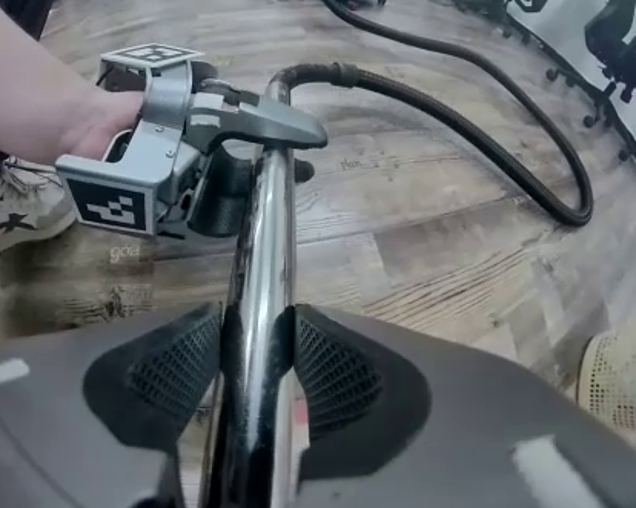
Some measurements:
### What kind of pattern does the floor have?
Wood-grain planks

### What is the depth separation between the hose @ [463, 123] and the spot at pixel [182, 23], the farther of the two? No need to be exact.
96 mm.

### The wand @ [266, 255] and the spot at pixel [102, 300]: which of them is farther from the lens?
The spot at pixel [102, 300].

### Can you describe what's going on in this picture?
A gripper's two dark jaws hold a shiny metal tube attached to a dark hose, while a hand wearing another gripper device with square black-and-white markers also holds the tube above a wood-look floor.

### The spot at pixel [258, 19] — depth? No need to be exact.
557 mm.

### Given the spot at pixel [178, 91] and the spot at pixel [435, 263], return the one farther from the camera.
The spot at pixel [435, 263].

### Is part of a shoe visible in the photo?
Yes, a light-coloured shoe is partly visible at the left edge.

